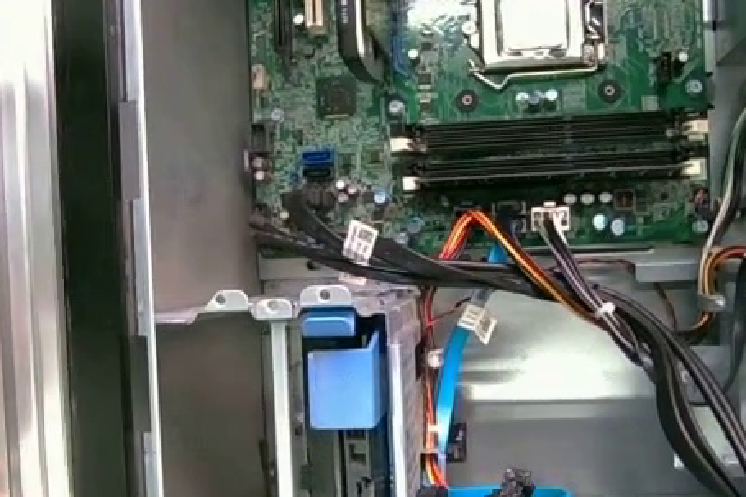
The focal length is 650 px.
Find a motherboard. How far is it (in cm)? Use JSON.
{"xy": [476, 30], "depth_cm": 34.6}
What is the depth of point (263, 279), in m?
0.370
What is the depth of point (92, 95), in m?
0.205
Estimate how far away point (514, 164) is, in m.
0.337
